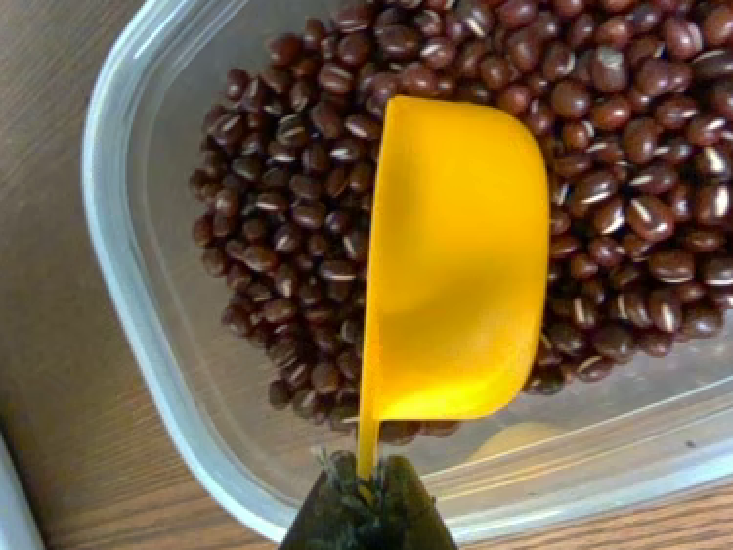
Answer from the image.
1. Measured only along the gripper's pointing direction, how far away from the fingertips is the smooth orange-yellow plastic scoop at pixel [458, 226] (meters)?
0.021
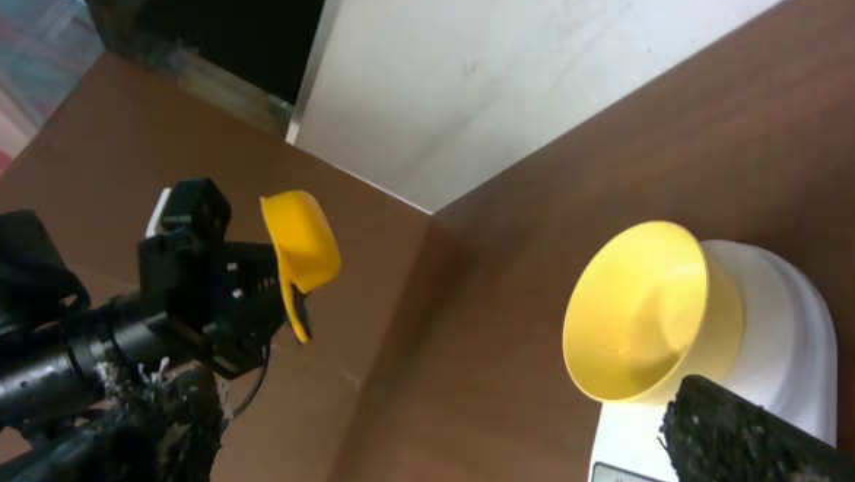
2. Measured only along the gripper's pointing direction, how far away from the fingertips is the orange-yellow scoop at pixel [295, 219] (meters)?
0.181
